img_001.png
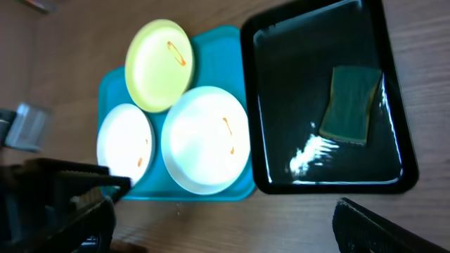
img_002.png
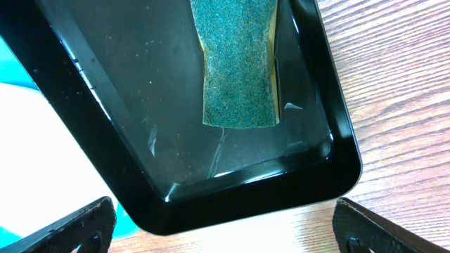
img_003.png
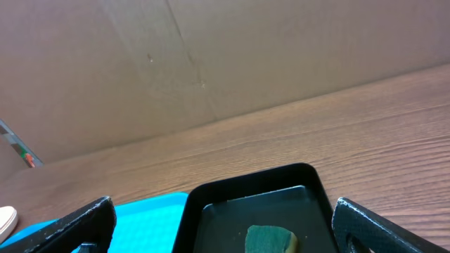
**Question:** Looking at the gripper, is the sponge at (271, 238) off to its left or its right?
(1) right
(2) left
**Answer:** 1

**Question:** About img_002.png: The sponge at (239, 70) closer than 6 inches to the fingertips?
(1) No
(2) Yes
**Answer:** 2

